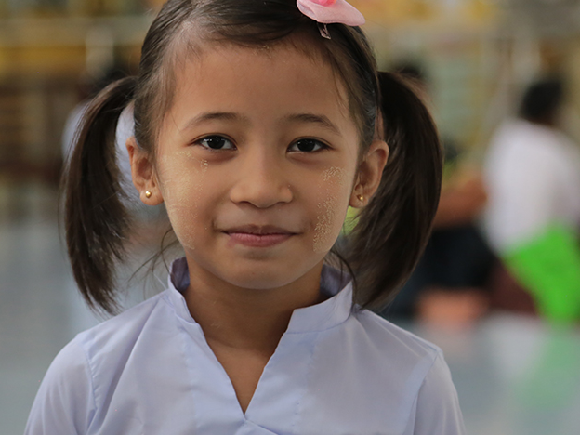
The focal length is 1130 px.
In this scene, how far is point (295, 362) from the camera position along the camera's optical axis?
93 centimetres

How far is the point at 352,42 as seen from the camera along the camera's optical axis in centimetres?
93

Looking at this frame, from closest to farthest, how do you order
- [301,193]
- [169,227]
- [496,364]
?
[301,193]
[169,227]
[496,364]

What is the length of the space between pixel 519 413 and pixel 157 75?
73.6 inches

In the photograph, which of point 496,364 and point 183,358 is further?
point 496,364

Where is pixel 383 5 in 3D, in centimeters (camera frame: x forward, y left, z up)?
(853, -71, 162)

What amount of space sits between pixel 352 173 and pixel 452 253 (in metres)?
3.10

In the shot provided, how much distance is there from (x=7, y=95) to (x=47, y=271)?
232 centimetres

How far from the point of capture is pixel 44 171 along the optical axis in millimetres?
6630

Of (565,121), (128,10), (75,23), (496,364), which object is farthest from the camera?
(128,10)

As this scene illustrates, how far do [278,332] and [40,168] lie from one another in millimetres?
5879

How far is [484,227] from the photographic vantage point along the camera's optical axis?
5484 mm

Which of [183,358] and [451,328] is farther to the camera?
[451,328]

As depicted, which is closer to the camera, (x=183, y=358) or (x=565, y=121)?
(x=183, y=358)

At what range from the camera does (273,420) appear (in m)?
0.90

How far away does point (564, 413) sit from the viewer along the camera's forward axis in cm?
261

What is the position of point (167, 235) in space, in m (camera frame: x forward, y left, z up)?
(1.11, 0.12, -0.02)

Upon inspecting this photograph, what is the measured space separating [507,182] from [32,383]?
1850mm

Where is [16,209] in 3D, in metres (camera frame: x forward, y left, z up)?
(7.02, 1.67, 0.05)

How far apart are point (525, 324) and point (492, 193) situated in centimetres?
68

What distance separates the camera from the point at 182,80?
92cm

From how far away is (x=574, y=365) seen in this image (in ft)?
10.1

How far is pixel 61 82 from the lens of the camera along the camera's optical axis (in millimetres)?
6934
